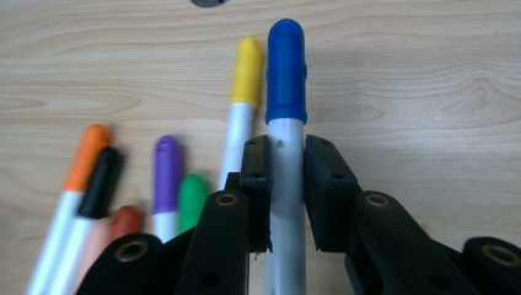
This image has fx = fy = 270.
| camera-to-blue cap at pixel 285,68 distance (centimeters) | 10.8 |
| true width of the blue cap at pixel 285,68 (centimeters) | 1.7 |
